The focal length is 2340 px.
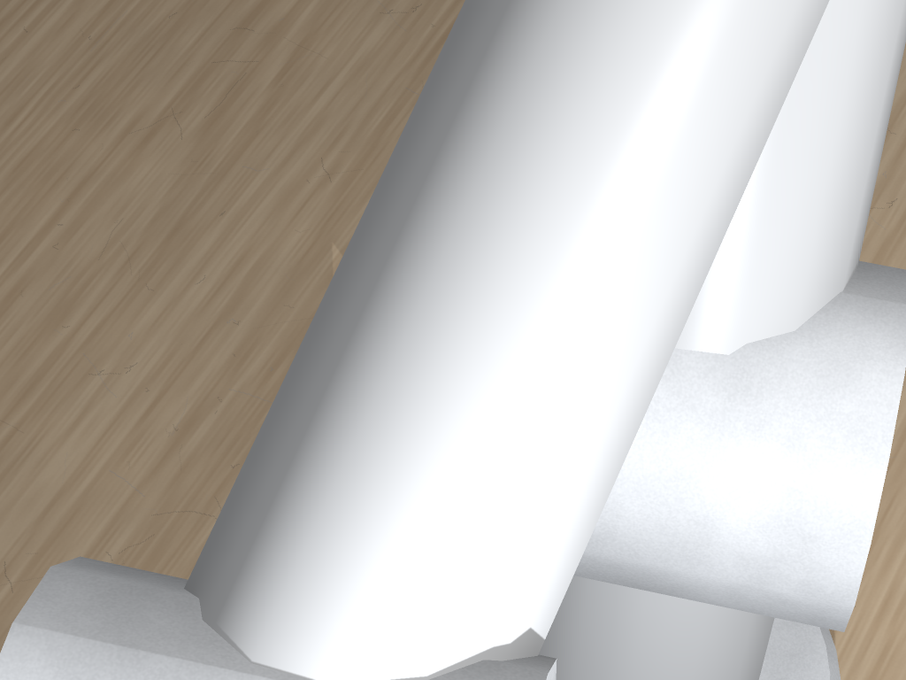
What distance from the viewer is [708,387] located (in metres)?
0.577

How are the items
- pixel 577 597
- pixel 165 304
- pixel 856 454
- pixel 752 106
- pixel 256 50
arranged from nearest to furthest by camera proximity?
pixel 752 106
pixel 856 454
pixel 577 597
pixel 165 304
pixel 256 50

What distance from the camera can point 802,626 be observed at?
0.744 m

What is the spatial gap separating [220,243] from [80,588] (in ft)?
1.342

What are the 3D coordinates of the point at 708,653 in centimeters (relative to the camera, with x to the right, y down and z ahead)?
(7.2, 8.8, 65.9)

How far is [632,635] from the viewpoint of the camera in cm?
64.9

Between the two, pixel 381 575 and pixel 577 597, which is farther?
pixel 577 597

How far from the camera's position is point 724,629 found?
651mm

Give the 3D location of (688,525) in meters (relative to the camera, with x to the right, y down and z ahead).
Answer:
(0.059, 0.046, 0.584)

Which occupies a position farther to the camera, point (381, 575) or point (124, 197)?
point (124, 197)

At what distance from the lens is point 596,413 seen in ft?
1.589

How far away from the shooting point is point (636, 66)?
0.487 meters

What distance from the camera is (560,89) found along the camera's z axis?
19.14 inches

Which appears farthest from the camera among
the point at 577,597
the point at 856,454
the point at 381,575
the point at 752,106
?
the point at 577,597

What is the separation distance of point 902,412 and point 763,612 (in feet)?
0.809

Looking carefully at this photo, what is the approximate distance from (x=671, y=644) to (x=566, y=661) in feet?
0.137

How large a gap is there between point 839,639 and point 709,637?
0.472ft

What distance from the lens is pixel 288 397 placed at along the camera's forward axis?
1.616 feet

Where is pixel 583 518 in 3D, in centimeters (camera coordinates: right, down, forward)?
(2.7, 3.7, 49.1)

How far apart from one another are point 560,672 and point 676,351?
14.7 cm

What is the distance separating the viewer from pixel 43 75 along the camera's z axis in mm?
929

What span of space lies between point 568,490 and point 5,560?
36.0 cm

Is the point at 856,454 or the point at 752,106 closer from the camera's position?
the point at 752,106
